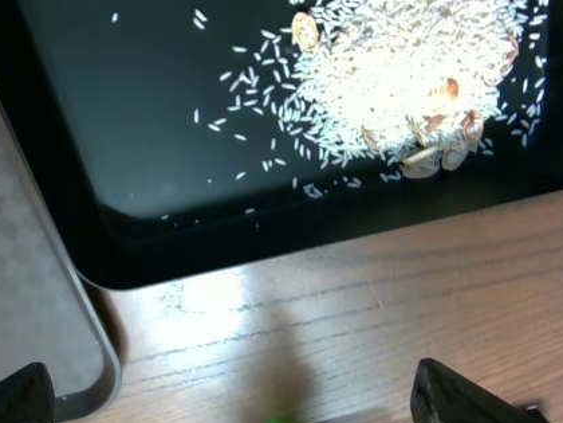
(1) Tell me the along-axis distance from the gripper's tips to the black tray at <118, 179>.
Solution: 0.17 m.
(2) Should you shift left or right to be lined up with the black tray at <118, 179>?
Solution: Left.
